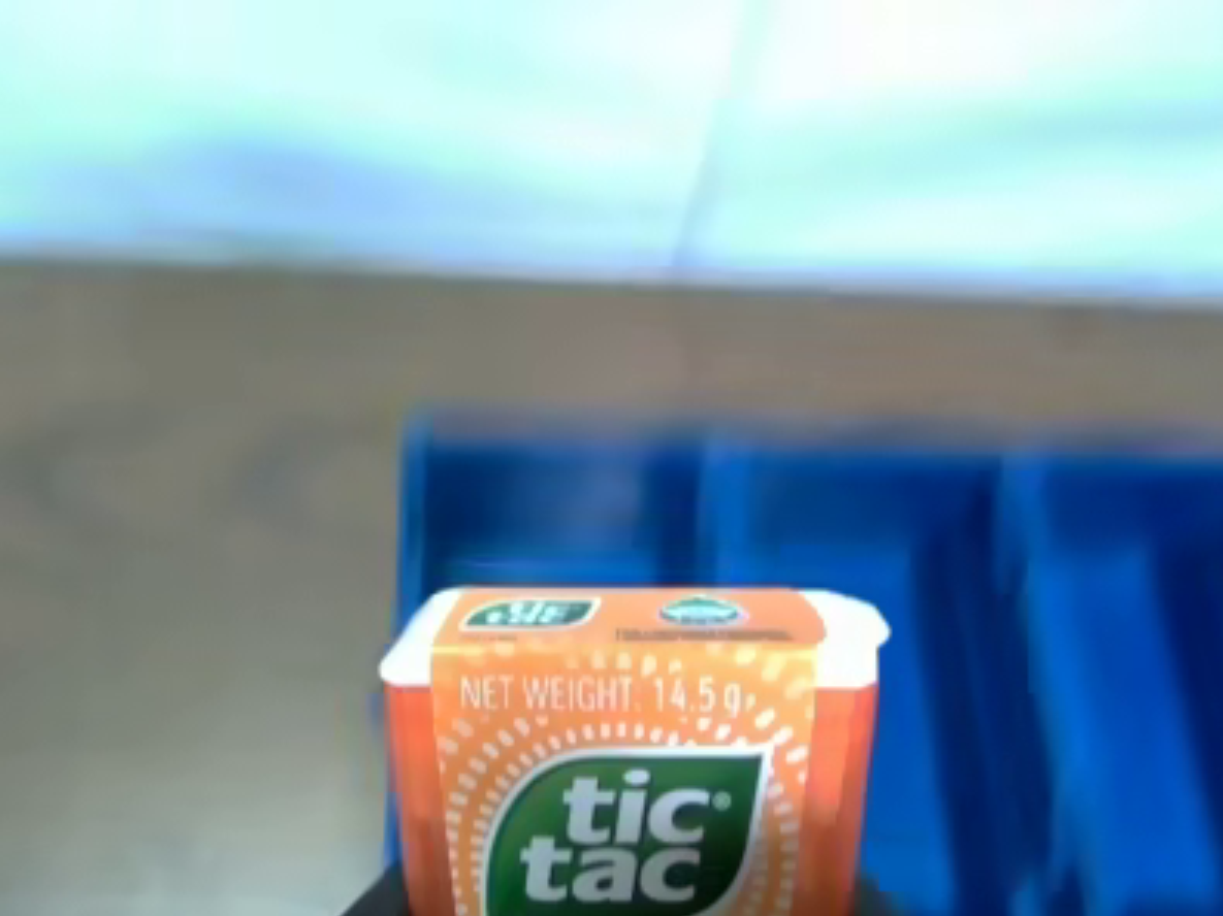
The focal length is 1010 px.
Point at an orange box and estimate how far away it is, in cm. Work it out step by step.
Position in the image: (626, 722)
Edge pixels: (404, 851), (856, 851)
Span in pixels = 856 - 404 = 452 px
Actual span ≈ 3.4 cm
Depth = focal length × actual span / span in pixels = 1010 × 3.4 / 452 = 7.6 cm
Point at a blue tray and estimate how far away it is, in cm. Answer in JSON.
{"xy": [1131, 824], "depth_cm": 36.2}
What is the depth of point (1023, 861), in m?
0.31
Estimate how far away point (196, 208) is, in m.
0.36
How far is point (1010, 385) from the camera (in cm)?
43.9
